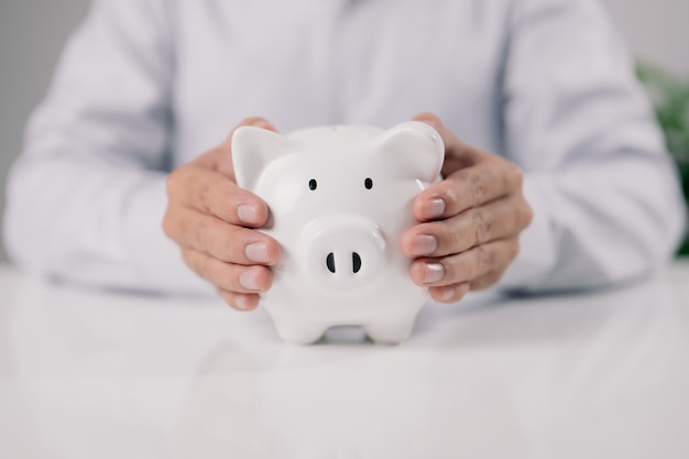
The image puts the piggy bank at pixel 340,222 at a depth of 62.3 centimeters.
The image puts pixel 280,299 at a depth of 65.8 centimeters.
The image puts pixel 305,172 at a depth of 63.5 centimeters.
The image puts pixel 97,252 at a depth of 88.0 centimeters.
The image puts pixel 269,184 at a depth of 64.5 centimeters.
